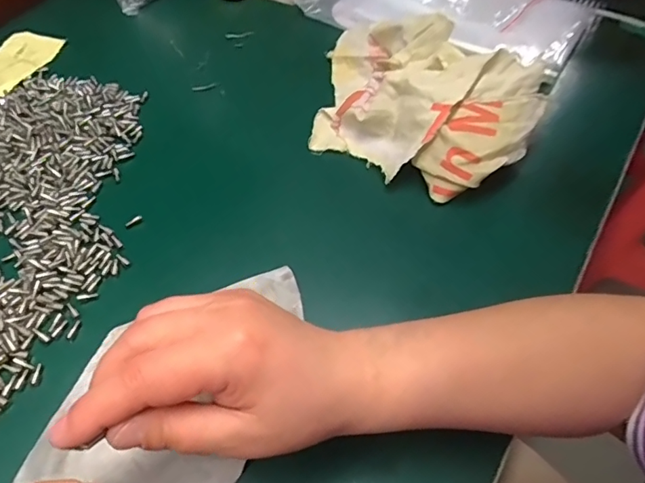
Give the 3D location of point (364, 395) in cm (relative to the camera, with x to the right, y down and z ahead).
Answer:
(1.9, 7.1, 22.9)

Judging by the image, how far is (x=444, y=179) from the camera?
1.318 feet

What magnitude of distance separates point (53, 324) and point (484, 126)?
34.0 cm

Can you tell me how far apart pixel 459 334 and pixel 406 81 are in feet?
0.728

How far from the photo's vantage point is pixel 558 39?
53.4 centimetres

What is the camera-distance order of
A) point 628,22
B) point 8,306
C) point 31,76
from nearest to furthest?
point 8,306 < point 31,76 < point 628,22

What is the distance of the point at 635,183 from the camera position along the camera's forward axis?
1053 mm

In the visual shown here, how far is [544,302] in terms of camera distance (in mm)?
304

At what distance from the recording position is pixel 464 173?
39.7cm

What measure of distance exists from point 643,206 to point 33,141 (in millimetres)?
1099

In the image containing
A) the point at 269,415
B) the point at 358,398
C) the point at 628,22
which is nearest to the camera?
the point at 269,415

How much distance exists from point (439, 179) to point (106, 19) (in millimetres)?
416

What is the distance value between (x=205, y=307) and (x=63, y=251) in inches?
7.55

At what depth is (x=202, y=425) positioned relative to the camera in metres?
0.202

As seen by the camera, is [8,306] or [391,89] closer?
[8,306]

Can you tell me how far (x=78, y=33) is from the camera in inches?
21.01

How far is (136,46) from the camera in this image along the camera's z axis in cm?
53.3

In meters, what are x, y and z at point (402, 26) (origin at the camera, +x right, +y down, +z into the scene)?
(0.069, -0.190, 0.474)

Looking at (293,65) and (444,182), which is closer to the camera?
(444,182)

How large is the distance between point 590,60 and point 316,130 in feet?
1.121

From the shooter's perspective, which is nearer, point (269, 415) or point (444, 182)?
point (269, 415)

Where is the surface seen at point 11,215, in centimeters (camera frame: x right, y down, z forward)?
(-24.3, -2.0, 37.4)

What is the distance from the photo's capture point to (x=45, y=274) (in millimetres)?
340
